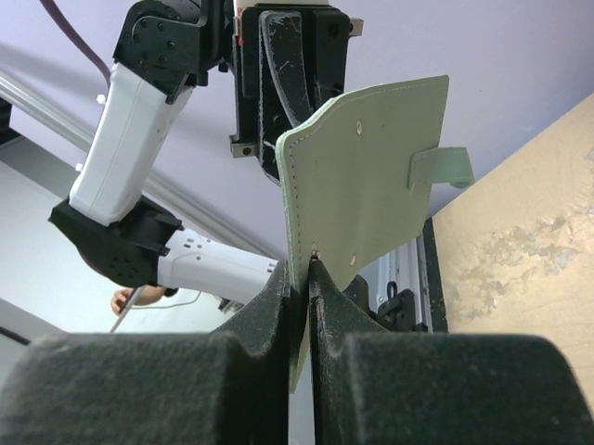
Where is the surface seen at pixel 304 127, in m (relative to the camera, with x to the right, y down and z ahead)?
(0.001, -0.031, 0.113)

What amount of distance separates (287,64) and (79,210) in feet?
1.016

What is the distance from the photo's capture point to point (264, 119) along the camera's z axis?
233 mm

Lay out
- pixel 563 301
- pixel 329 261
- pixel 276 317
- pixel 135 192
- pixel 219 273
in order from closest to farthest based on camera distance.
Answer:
pixel 276 317
pixel 329 261
pixel 563 301
pixel 135 192
pixel 219 273

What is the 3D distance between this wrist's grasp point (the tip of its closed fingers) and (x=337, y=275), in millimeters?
24

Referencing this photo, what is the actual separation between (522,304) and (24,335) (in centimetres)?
312.7

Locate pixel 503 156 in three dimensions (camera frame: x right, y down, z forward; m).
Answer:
(0.327, -0.117, 0.590)

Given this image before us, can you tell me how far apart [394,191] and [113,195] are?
0.308 m

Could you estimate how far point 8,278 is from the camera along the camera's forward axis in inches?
97.24

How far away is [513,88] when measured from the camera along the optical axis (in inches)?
20.78

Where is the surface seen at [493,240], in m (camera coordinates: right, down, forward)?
(0.251, 0.017, 0.478)

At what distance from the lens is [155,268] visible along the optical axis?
41.9 cm

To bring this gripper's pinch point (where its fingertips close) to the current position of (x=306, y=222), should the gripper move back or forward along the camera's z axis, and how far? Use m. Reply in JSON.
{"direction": "back", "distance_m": 0.026}

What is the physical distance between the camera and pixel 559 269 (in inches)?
14.63

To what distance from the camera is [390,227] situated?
21.2 cm

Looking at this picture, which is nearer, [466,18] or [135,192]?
[135,192]

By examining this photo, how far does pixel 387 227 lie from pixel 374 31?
1.394ft

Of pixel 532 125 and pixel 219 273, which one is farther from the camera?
pixel 532 125

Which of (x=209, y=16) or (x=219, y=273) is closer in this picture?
(x=209, y=16)

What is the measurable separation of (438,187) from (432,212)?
5.3 centimetres

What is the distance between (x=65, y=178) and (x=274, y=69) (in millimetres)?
3571

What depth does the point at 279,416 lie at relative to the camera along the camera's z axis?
0.069 meters

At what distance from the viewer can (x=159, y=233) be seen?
0.430 m

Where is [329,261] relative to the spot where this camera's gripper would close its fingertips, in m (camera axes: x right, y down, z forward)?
(0.012, -0.002, 0.001)

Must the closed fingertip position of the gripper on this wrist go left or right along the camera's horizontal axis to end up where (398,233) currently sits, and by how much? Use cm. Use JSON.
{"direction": "right", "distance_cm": 5.9}

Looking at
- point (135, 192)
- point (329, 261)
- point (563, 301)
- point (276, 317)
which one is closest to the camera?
point (276, 317)

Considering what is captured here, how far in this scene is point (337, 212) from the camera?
152 millimetres
